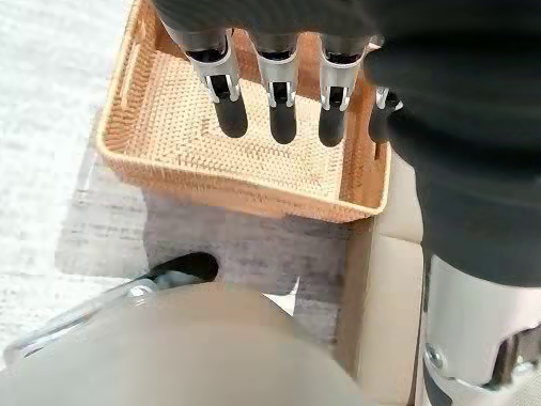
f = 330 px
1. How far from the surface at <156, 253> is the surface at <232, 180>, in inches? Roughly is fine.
About 9 in apart.
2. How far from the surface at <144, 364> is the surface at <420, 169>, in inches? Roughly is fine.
About 6 in apart.
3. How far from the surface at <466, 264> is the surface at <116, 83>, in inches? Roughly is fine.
About 19 in apart.
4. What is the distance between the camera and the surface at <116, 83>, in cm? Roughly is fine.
About 44 cm.
